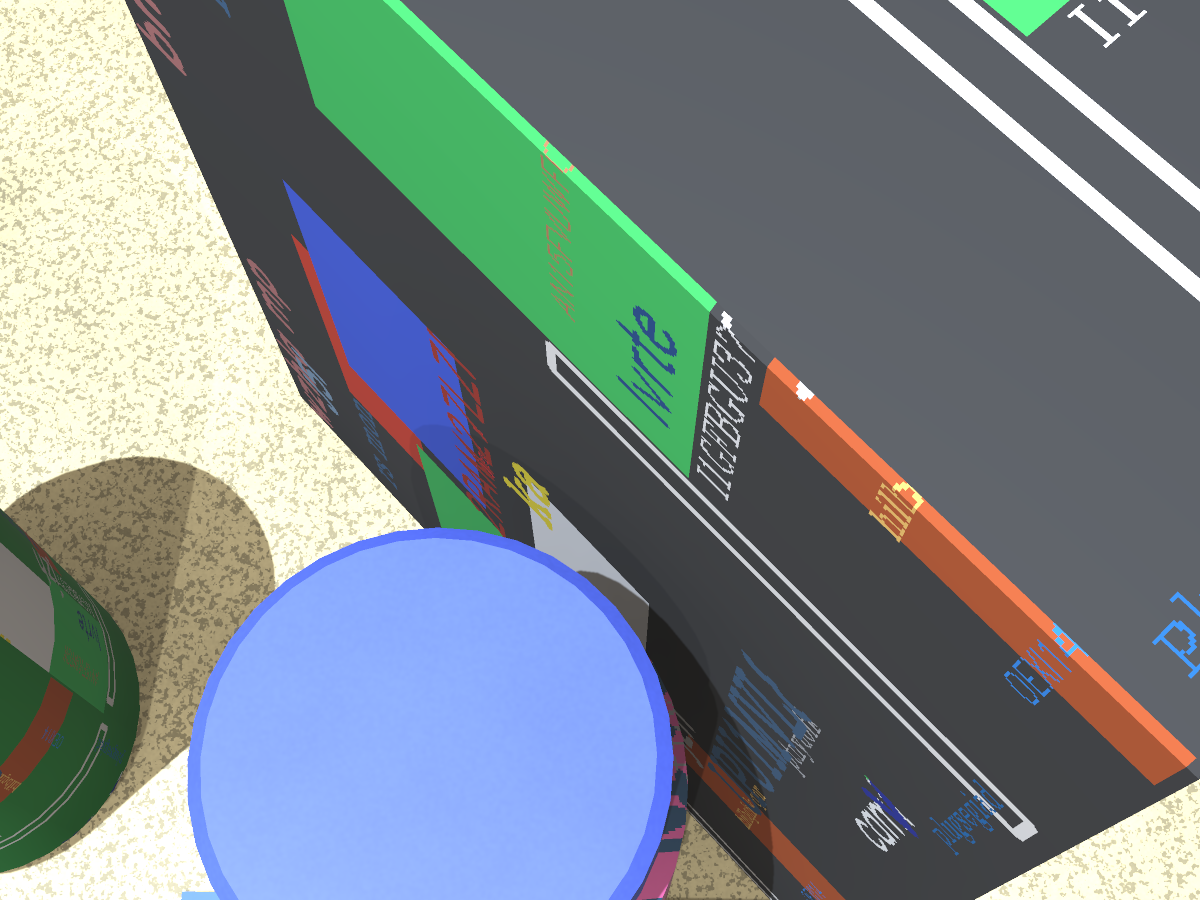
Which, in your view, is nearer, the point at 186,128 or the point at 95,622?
the point at 186,128

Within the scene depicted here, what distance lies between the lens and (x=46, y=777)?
12.11 inches

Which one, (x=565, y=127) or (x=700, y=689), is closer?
(x=565, y=127)

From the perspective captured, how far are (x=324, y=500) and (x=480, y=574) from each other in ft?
0.553

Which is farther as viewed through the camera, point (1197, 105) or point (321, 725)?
point (321, 725)

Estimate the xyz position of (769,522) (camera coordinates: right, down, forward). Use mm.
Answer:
(17, 7, 169)

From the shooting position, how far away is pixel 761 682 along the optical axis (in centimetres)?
21.8

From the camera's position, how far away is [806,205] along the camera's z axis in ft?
0.475

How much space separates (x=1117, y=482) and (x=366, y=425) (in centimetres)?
21.3

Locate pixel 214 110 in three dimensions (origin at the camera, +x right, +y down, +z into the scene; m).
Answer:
(-0.055, -0.049, 0.243)

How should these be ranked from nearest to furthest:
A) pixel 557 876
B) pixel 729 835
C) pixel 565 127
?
pixel 565 127 → pixel 557 876 → pixel 729 835

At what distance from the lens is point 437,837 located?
196mm

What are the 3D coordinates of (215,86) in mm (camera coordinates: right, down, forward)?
(-52, -50, 231)

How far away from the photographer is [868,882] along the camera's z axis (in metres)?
0.250

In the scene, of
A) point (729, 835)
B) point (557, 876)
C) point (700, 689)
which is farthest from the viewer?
point (729, 835)

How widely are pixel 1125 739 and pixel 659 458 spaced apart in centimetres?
6.5

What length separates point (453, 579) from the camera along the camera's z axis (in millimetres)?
207

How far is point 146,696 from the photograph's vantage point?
1.163 ft

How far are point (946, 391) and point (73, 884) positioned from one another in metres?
0.259

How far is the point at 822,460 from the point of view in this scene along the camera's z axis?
0.145 metres

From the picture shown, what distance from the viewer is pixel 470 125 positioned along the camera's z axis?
15.8 cm

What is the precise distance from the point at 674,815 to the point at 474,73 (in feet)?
0.344

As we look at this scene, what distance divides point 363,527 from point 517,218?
210 mm
